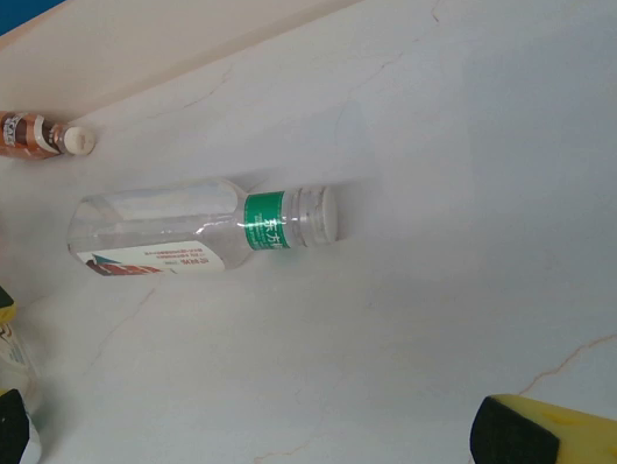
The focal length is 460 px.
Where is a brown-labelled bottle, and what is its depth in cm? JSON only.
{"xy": [15, 134], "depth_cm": 55.3}
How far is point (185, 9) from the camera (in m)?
0.496
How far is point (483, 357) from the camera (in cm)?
24.5
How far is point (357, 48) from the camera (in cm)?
43.4
